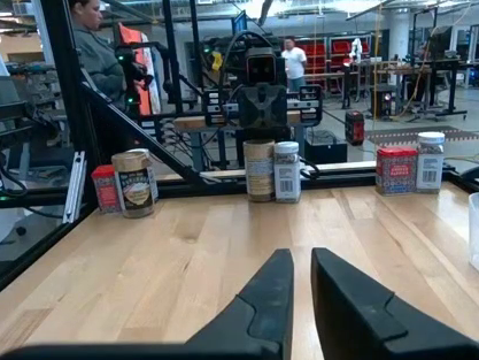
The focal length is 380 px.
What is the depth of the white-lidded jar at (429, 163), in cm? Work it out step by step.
True size ≈ 10.8 cm
Edge pixels: (428, 192), (432, 133)
Apparent size = √((432 - 428)² + (192 - 133)²) = 59 px
Distance from the camera = focal length × true size / apparent size = 380 × 10.8 / 59 = 69.6 cm
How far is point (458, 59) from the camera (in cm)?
458.4
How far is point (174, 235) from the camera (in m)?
0.588
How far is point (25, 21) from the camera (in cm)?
378.9
